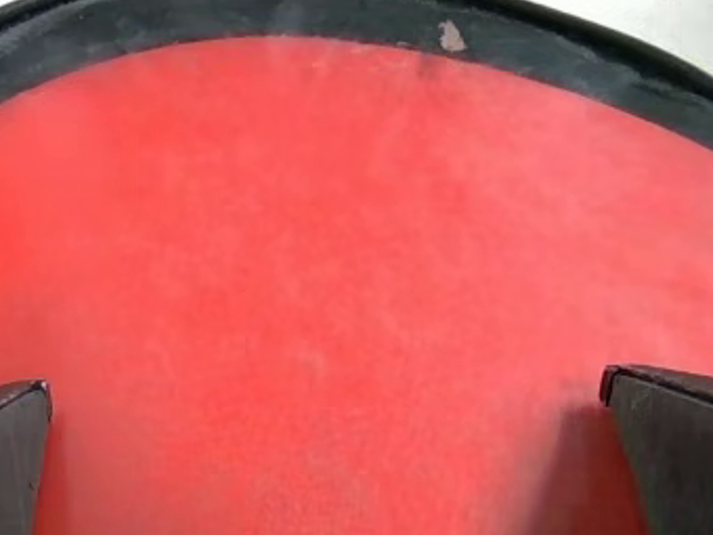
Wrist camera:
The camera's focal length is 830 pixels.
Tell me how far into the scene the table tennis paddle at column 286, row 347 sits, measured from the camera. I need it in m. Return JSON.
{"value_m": 0.11}
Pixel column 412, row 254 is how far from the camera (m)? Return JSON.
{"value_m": 0.13}
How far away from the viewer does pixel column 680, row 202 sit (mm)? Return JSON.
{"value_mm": 141}
